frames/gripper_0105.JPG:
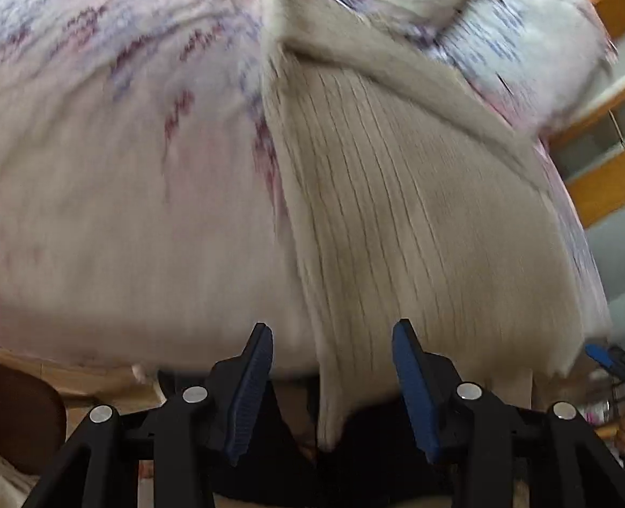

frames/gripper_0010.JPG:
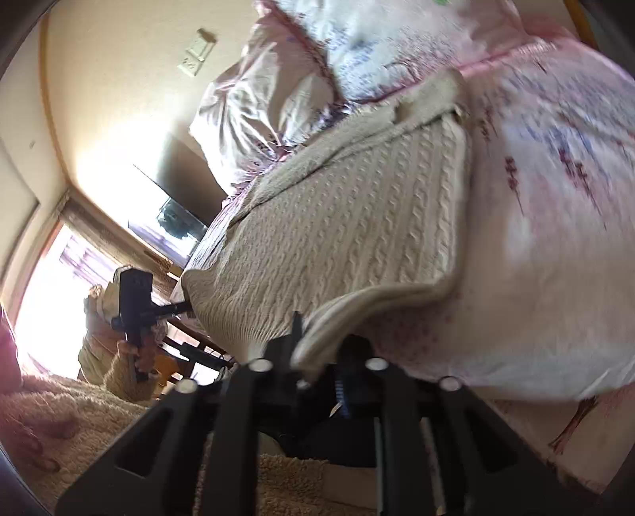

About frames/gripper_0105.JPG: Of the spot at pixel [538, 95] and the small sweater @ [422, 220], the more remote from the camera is the spot at pixel [538, 95].
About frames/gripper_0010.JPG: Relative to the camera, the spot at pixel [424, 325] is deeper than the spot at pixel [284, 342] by 2.6 centimetres.
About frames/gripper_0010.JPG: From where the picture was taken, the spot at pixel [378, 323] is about 14.6 centimetres away.
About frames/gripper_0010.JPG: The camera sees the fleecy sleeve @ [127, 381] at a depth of 31.8 centimetres.
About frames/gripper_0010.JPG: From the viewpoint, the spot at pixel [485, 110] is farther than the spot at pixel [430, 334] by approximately 5.8 centimetres.
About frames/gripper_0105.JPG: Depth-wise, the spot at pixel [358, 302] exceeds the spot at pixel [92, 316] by 6.5 centimetres.
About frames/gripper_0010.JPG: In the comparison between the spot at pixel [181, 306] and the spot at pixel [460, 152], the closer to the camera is the spot at pixel [460, 152].
